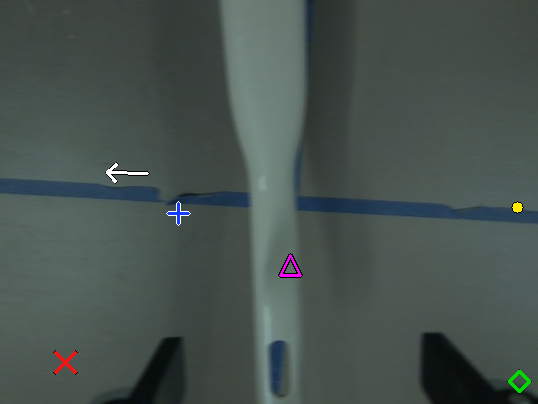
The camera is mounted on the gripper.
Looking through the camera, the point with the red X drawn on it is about 284 millimeters away.
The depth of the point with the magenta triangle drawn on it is 190 millimeters.
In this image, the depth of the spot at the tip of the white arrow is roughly 246 millimeters.
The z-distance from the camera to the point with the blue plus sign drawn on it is 255 millimeters.
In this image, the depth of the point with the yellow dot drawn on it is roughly 260 millimeters.
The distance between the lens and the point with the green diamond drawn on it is 299 millimeters.
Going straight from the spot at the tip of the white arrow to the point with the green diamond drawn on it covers 339 millimeters.
